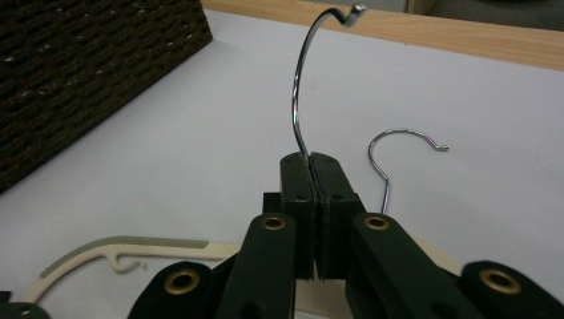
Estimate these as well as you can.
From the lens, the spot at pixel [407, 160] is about 7.9 inches away.
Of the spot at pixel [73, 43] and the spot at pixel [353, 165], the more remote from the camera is the spot at pixel [73, 43].
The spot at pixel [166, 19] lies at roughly 12.4 inches from the camera.
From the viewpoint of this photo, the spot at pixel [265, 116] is 10.3 inches away.
